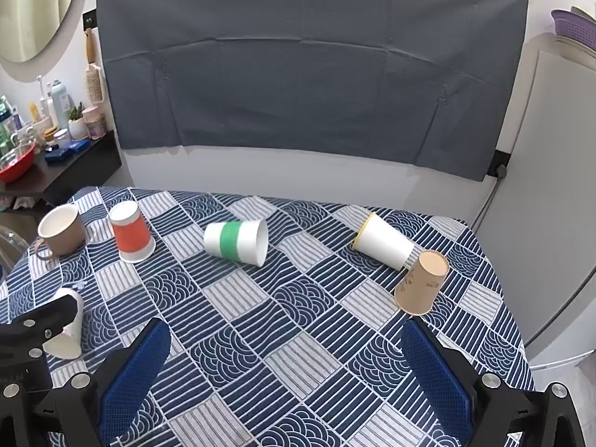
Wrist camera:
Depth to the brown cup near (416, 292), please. About 38.0 cm from the camera.
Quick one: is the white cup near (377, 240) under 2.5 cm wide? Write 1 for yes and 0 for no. 0
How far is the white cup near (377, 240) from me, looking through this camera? Looks like 44.6 cm.
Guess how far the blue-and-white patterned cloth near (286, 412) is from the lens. It's roughly 29.6 cm from the lens.
